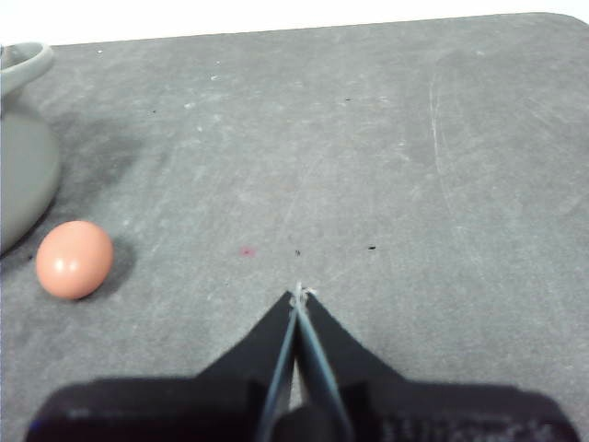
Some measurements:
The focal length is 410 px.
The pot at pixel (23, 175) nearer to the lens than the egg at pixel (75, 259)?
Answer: No
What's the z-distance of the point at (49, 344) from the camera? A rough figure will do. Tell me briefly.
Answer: About 24 cm from the camera.
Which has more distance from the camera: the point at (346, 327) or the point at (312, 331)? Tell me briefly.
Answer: The point at (346, 327) is more distant.
